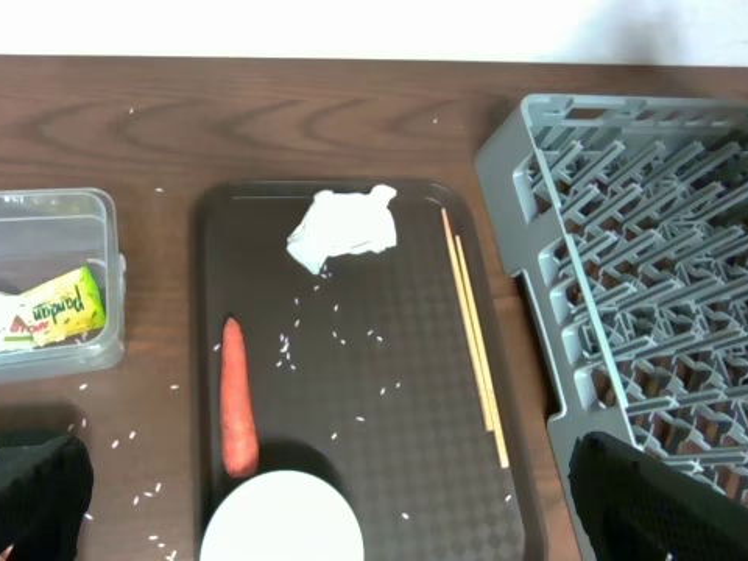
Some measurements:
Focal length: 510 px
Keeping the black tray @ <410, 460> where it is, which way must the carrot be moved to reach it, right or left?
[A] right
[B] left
[A]
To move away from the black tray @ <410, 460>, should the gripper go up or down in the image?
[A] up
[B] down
[A]
